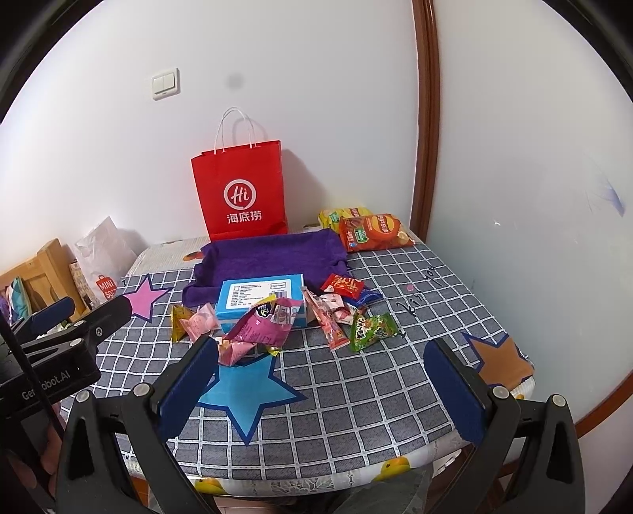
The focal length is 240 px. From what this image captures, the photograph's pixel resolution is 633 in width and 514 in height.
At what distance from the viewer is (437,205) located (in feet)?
2.439

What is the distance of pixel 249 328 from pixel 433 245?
2.354 feet

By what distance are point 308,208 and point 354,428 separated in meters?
0.644

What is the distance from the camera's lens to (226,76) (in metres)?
0.479

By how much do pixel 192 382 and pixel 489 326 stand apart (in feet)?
1.632

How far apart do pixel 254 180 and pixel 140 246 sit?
51.7cm

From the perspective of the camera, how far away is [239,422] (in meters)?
0.274

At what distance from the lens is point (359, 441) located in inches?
10.02

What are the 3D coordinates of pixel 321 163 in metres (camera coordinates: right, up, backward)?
(0.002, 0.319, -0.692)

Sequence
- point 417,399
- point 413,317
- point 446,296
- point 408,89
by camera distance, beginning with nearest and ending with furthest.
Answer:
point 417,399
point 413,317
point 446,296
point 408,89

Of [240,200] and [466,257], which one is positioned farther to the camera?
[466,257]

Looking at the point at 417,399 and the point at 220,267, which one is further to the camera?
the point at 220,267

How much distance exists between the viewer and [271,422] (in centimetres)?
27.9

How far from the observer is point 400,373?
1.089 feet

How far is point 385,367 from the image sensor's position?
343mm

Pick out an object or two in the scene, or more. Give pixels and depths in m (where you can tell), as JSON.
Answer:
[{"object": "box", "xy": [259, 295]}, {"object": "snacks", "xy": [276, 320], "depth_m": 0.337}]

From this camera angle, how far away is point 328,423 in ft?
0.918

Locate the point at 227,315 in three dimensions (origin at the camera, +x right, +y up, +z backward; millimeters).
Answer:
(-157, -78, -384)
